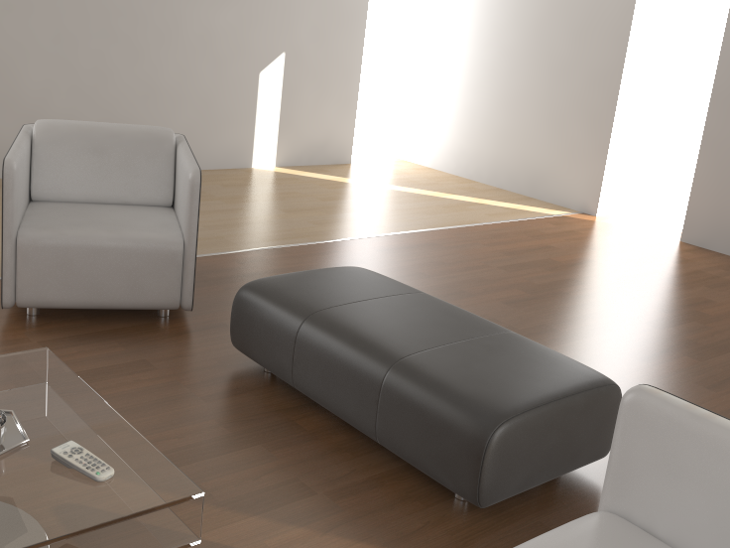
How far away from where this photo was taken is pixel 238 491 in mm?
2524

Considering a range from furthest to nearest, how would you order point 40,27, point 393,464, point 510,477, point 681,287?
point 40,27 → point 681,287 → point 393,464 → point 510,477

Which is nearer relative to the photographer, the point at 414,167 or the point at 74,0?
the point at 74,0

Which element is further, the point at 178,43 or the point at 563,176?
the point at 563,176

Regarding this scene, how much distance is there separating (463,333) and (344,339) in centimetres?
41

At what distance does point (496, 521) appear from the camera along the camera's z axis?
8.33 feet

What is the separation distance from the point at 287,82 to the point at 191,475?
497 cm

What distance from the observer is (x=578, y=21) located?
21.9 ft

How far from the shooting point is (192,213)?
3.53 meters

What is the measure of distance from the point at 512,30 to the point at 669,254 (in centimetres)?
241

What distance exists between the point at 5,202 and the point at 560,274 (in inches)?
121

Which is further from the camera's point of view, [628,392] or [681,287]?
[681,287]

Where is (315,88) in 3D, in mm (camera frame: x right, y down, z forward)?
(-410, -1544, 7272)

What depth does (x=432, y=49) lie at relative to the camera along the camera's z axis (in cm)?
782

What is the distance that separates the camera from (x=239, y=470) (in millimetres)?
2636

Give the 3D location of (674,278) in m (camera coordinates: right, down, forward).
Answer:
(1.84, 0.02, 5.29)

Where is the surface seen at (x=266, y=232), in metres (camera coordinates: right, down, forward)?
(-0.59, -0.25, 5.23)

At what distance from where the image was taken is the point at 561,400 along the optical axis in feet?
8.51

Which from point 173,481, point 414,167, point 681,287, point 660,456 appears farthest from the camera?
point 414,167

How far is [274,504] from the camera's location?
248 centimetres

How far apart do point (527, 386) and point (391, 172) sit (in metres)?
5.13

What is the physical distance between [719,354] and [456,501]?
6.65 feet

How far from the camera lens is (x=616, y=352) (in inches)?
156
